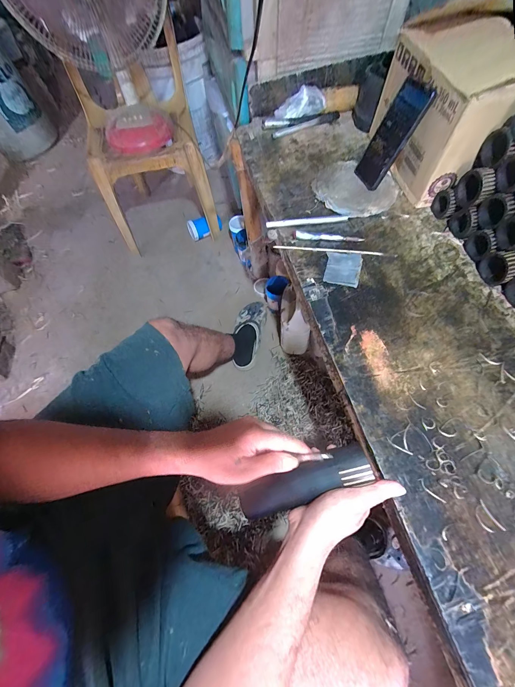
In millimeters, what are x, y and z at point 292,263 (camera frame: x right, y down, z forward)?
(65, -151, 507)

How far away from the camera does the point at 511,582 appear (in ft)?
0.955

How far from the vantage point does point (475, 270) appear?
0.477 m

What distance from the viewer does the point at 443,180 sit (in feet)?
1.654

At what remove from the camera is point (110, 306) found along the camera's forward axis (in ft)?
3.748

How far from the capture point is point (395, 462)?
13.64 inches

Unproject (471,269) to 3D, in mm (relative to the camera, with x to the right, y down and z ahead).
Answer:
(381, -132, 480)

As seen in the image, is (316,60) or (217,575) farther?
(316,60)

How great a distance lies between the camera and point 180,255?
4.124 ft

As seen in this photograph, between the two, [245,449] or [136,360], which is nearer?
[245,449]

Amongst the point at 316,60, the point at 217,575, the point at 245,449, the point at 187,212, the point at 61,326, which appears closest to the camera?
the point at 245,449

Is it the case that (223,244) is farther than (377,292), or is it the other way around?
(223,244)

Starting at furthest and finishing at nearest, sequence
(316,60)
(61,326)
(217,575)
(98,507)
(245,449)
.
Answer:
(61,326) > (316,60) > (98,507) > (217,575) > (245,449)

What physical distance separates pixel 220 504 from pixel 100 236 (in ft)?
4.326

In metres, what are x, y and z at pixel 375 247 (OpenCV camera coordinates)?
(0.225, -0.182, 0.512)

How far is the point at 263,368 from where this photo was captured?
3.140ft

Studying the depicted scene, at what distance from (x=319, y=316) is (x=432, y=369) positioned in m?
0.185

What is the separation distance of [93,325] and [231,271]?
61.3cm

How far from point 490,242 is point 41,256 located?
1.660 m

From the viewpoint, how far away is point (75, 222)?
4.582 ft

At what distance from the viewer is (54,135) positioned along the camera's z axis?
1587 mm

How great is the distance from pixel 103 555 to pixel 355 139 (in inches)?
36.88

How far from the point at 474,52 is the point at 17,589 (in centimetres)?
88.2
